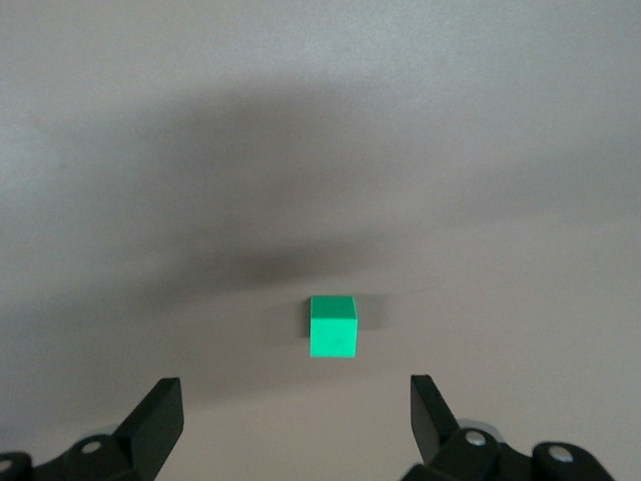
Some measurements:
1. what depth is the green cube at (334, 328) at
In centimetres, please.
29.3 centimetres
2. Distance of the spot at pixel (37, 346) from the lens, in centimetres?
33.2 centimetres
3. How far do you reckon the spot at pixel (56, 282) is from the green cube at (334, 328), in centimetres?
22.6 centimetres
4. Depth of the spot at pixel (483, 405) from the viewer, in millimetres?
368 millimetres
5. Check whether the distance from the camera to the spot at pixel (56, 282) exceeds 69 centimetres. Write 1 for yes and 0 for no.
0
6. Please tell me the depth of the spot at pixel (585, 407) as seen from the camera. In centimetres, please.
37.2 centimetres
